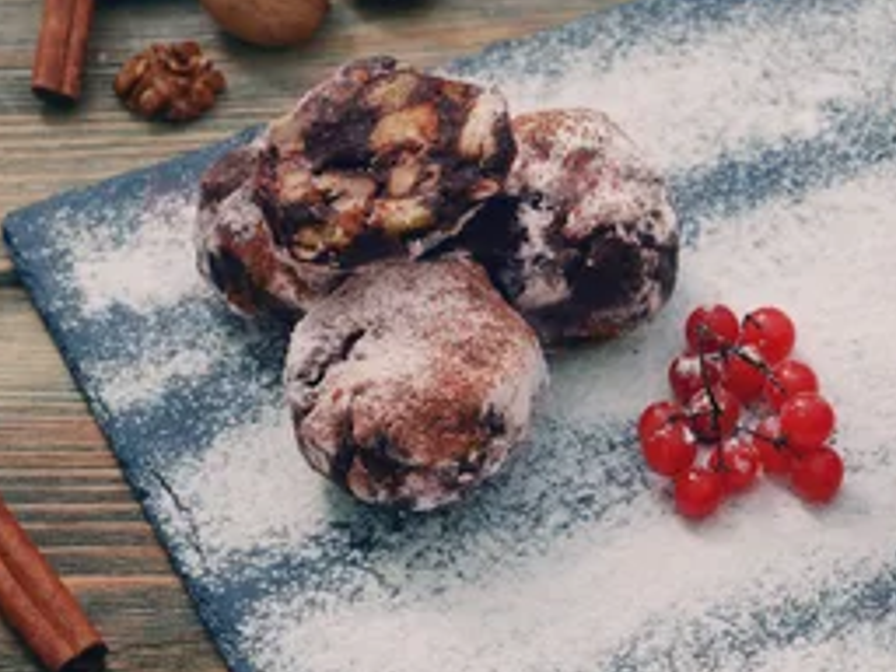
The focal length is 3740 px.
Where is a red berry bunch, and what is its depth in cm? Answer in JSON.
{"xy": [740, 414], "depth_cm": 74.9}
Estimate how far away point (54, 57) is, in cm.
83.5
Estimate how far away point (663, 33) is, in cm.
83.8
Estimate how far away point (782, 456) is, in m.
0.736
